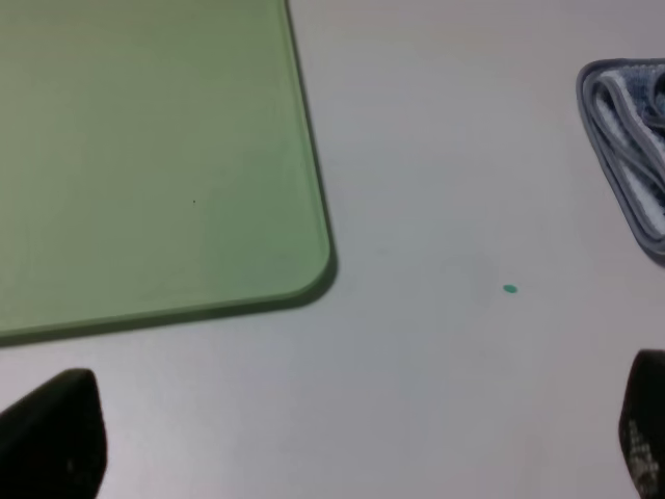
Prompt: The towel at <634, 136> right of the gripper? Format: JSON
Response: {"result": true}

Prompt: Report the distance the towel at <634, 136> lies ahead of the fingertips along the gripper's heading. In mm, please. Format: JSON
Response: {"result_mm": 314}

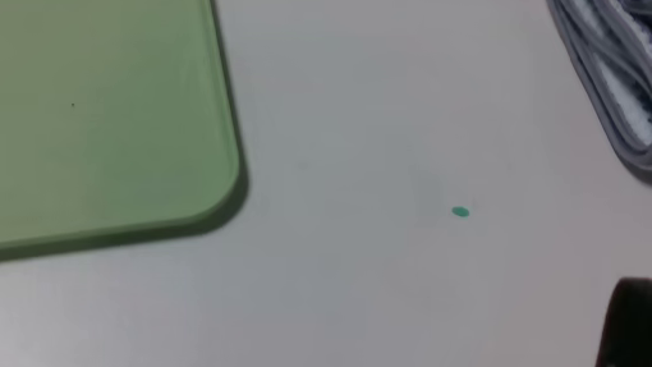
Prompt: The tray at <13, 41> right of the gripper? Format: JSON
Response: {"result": false}

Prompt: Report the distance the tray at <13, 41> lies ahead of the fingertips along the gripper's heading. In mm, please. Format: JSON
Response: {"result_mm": 338}

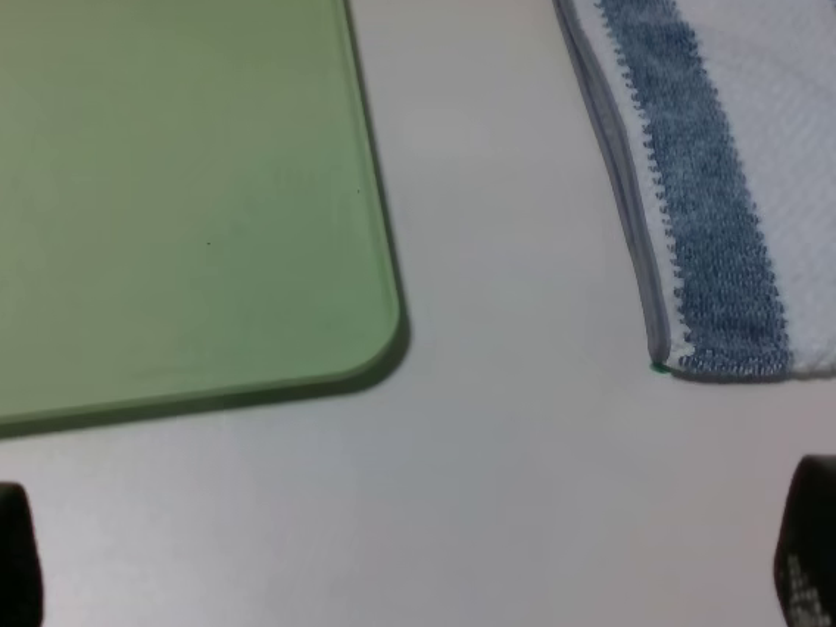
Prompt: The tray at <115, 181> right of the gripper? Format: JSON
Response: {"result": false}

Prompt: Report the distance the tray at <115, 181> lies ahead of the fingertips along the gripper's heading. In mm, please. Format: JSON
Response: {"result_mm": 337}

